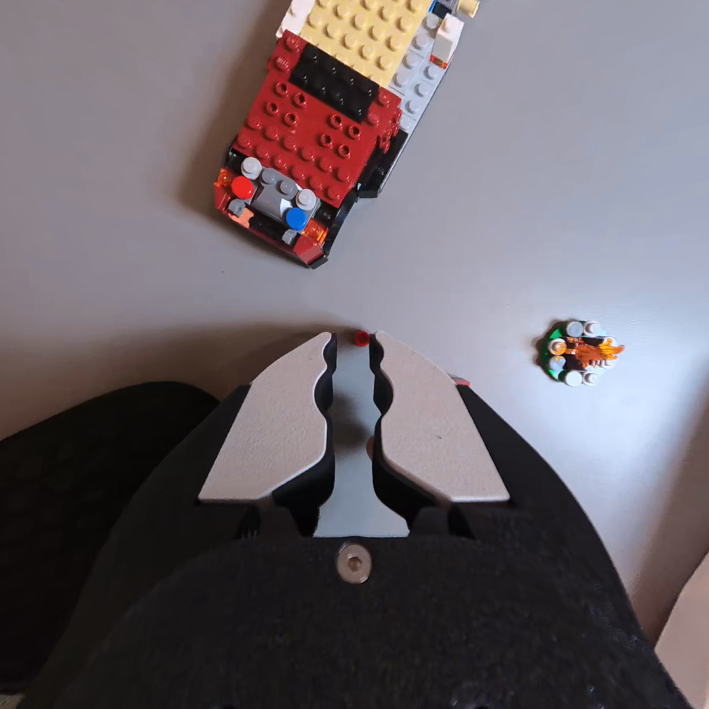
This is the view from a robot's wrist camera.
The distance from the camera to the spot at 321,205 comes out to 123 mm.
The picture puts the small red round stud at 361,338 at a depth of 149 mm.
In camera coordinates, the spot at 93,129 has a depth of 142 mm.
